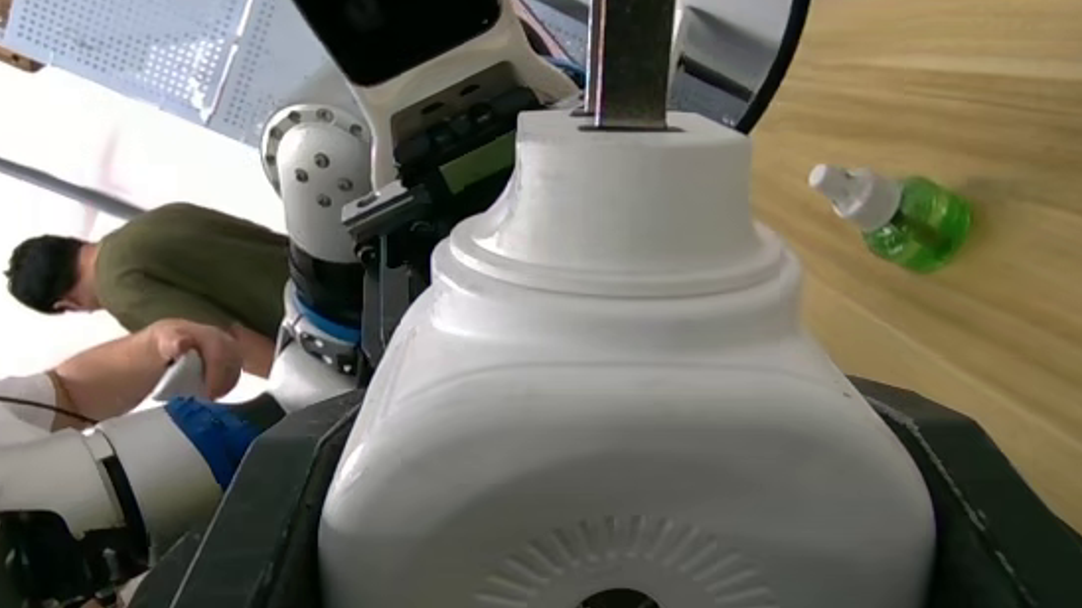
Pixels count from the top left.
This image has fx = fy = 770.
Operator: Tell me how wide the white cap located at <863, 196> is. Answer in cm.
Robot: Something like 2.5 cm.
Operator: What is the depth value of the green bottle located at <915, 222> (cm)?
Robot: Somewhere near 37.9 cm.
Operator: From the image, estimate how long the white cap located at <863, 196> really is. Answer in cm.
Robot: It's 4.3 cm long.
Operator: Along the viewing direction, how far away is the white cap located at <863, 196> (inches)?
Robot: It's 14.4 in away.
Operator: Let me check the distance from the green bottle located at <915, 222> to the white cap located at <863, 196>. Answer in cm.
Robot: 3.5 cm or so.
